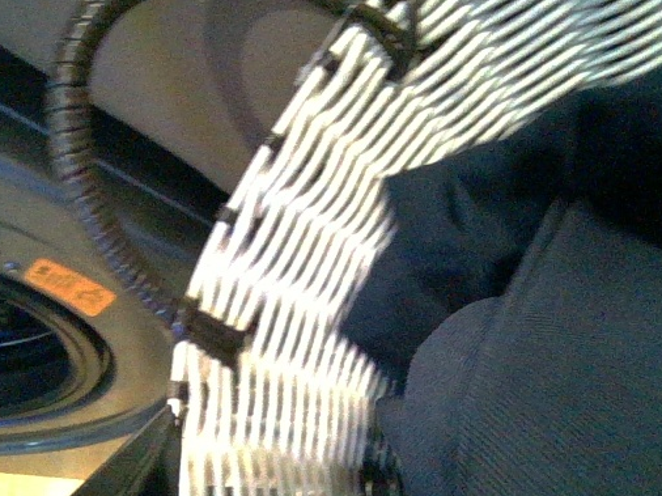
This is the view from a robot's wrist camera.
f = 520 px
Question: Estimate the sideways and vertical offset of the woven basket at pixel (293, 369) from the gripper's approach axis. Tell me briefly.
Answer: You'd move 0.2 cm left and 7.4 cm down.

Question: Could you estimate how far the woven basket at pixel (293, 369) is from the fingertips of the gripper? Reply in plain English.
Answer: Straight-line range from the fingertips to the woven basket at pixel (293, 369): 13.1 cm.

